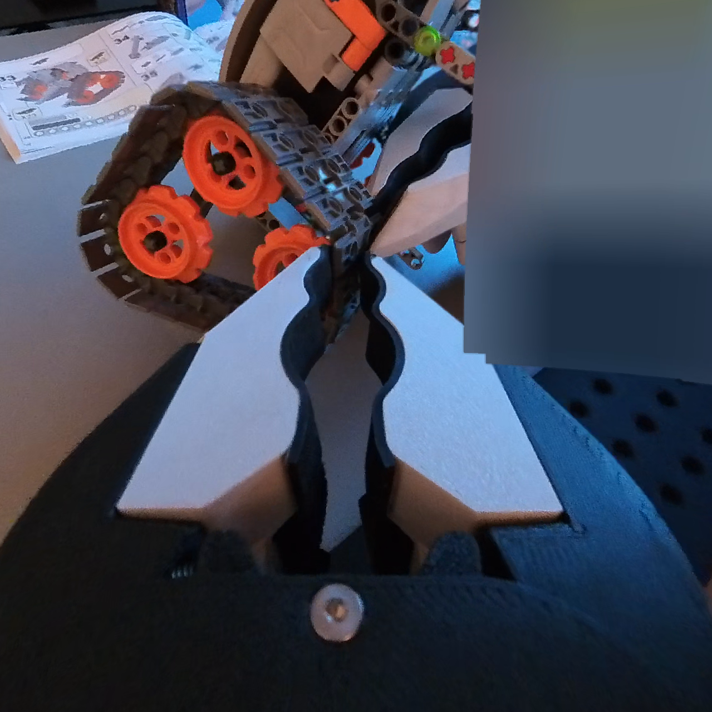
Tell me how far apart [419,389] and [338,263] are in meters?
0.068

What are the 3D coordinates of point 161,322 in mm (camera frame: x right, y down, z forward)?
(-103, -20, 236)

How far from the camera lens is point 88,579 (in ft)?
0.199

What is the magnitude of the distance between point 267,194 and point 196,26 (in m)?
0.384

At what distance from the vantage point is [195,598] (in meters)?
0.055

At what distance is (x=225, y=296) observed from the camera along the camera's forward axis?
0.556 feet

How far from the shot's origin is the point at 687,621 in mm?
58

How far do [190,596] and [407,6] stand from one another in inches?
6.36

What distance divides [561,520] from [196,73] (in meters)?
0.393

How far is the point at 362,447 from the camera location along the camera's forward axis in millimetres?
217

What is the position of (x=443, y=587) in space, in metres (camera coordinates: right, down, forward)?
(0.010, 0.026, 0.056)

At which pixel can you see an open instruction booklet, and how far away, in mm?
(77, 89), 324 mm

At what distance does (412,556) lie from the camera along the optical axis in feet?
0.577

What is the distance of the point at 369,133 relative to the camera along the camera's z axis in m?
0.175

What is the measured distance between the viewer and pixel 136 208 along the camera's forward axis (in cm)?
15.2
